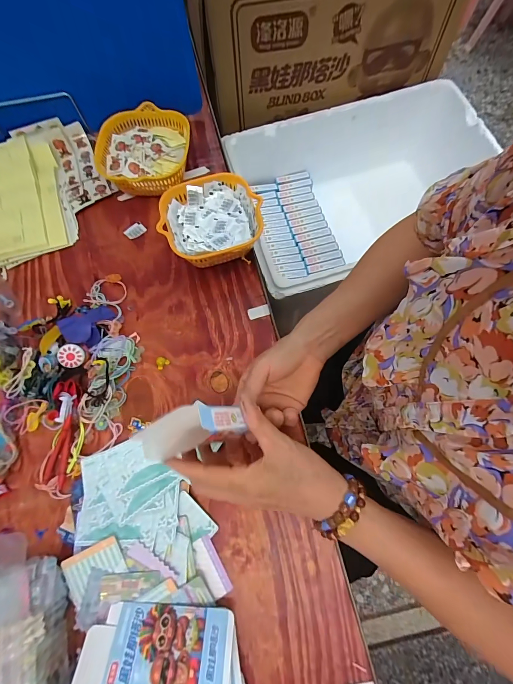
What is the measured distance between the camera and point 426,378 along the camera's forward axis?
0.245m

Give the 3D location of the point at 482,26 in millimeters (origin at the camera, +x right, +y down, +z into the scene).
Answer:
(1126, -1573, 1512)

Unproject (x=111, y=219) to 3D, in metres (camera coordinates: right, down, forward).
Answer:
(-0.245, -0.208, 0.513)

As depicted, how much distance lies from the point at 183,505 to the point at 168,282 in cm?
31.4

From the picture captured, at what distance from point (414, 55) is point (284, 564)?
99.3 centimetres

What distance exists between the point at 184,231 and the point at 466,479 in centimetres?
44.5

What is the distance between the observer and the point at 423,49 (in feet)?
2.165

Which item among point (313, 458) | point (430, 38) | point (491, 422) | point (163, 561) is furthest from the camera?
point (430, 38)

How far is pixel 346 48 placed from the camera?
0.613 m

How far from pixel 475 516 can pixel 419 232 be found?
27.7 centimetres

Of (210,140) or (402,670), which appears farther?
(402,670)

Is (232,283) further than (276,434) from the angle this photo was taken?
Yes

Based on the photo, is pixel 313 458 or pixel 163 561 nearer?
pixel 313 458

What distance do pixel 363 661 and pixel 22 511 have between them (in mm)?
424

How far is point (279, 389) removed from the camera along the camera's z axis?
0.357 metres

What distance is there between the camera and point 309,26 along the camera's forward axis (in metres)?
0.556

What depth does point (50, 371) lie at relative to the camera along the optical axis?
41.4cm

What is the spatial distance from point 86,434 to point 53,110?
54.2 centimetres

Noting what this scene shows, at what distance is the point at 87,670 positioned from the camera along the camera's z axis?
29.4 cm

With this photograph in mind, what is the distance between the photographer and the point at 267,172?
770 mm

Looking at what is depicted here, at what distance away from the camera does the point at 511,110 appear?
1411 mm

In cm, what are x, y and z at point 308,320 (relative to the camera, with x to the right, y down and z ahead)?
(6.2, -2.6, 36.2)

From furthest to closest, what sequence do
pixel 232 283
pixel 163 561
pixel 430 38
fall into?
pixel 430 38
pixel 232 283
pixel 163 561
